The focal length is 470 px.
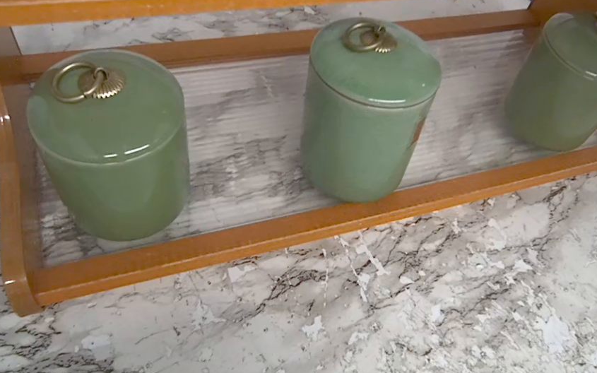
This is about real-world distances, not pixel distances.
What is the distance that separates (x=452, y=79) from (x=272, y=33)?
16.6 centimetres

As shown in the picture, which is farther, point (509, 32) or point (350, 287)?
point (509, 32)

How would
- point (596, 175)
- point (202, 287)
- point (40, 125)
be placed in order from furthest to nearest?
point (596, 175) → point (202, 287) → point (40, 125)

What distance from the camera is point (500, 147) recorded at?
391 millimetres

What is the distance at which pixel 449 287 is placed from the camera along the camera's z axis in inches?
12.65

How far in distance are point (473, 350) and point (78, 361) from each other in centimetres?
23.7

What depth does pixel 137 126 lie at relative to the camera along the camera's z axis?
23.9 cm

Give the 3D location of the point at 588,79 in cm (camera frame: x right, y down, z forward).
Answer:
(20.3, -6.9, 32.7)

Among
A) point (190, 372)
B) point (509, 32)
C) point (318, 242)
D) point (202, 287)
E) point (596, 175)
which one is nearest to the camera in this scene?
point (190, 372)

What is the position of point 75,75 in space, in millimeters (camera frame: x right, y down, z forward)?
(-110, -51, 243)

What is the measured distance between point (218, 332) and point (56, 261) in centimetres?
10.5

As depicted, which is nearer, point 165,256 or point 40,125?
point 40,125

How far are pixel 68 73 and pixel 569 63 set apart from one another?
0.316 metres

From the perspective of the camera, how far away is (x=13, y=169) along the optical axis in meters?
0.279

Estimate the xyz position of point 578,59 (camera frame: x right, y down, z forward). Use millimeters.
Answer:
(196, -82, 328)

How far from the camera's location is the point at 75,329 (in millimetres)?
275

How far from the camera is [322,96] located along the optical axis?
0.902ft

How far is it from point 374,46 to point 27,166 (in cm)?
22.3

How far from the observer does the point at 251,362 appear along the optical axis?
0.908ft

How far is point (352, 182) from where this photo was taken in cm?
30.7

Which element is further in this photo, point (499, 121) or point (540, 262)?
point (499, 121)

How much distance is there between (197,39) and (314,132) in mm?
161

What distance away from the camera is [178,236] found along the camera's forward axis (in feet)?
1.014
